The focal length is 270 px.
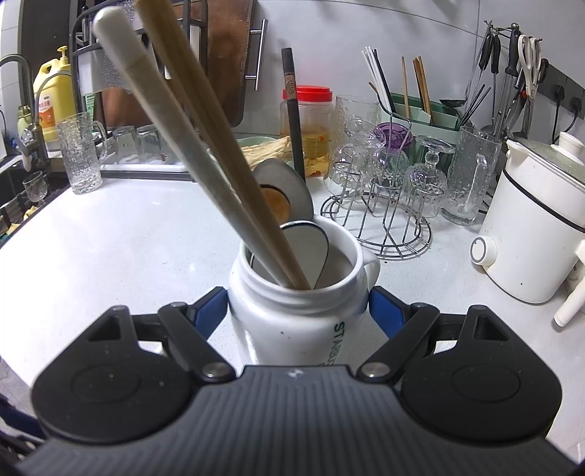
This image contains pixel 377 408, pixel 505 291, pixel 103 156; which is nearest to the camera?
pixel 377 408

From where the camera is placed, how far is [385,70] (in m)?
0.462

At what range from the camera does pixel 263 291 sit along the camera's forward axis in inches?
4.17

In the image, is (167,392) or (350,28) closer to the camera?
(167,392)

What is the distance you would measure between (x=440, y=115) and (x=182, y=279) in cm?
51.3

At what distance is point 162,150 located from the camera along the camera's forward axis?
494 millimetres

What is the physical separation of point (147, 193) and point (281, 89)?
34.1 cm

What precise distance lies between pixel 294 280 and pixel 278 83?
1.708 ft

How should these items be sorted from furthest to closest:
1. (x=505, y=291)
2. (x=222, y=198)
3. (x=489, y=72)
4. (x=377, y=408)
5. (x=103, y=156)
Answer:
1. (x=103, y=156)
2. (x=489, y=72)
3. (x=505, y=291)
4. (x=222, y=198)
5. (x=377, y=408)

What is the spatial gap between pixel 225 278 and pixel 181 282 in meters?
0.051

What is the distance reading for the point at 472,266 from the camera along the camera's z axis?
0.322 m

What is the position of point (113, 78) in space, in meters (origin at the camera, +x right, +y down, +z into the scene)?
(-0.355, -0.287, 0.380)

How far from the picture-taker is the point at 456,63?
41.7cm

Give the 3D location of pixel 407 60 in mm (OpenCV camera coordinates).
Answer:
(226, -334, 440)

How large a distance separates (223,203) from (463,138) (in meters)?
0.420

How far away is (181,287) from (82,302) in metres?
0.130

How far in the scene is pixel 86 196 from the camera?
423mm

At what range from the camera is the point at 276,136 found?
0.587 metres

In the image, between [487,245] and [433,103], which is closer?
[487,245]

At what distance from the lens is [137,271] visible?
0.285 metres

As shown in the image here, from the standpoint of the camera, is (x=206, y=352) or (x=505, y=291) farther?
(x=505, y=291)

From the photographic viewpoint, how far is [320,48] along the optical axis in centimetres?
45.8

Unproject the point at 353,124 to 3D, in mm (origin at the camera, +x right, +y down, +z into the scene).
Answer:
(96, -170, 428)
